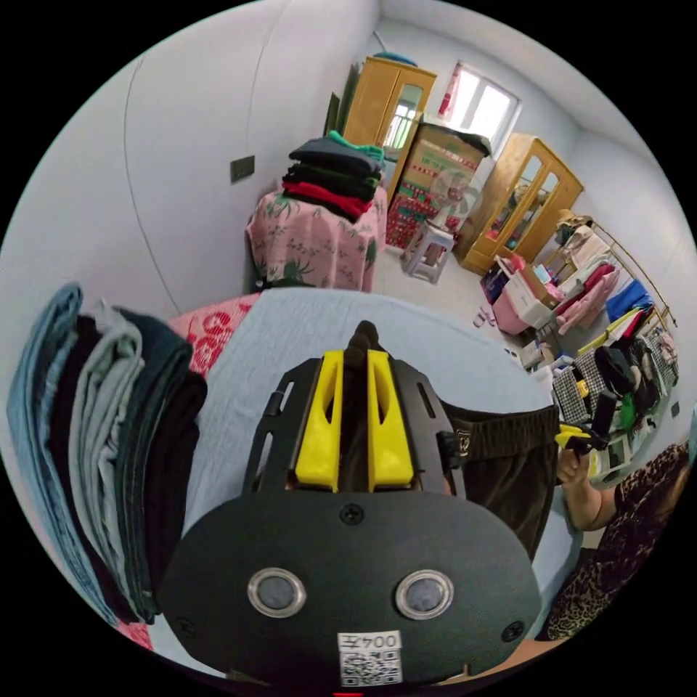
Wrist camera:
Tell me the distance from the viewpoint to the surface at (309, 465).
Roughly 63 millimetres.

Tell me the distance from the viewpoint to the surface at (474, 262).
Roughly 2402 millimetres.

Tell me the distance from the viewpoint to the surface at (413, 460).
Roughly 65 millimetres.

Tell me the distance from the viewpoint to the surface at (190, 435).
Roughly 188 millimetres.

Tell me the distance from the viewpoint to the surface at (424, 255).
Roughly 1918 millimetres.

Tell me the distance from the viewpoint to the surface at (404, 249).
Roughly 2253 millimetres.

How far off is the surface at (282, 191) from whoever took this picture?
Roughly 747 millimetres.

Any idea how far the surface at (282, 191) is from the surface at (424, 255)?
Roughly 1618 millimetres.

